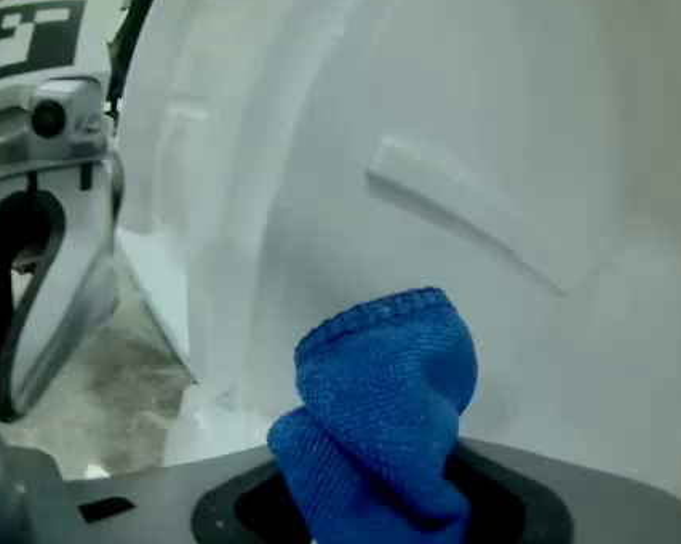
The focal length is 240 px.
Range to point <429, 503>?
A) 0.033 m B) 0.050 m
B
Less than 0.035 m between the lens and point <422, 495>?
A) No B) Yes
A
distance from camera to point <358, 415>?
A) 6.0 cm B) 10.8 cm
A
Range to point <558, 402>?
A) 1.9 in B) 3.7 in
B
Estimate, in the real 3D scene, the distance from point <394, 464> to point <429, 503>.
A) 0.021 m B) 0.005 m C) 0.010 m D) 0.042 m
A
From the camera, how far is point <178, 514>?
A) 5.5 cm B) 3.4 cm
B
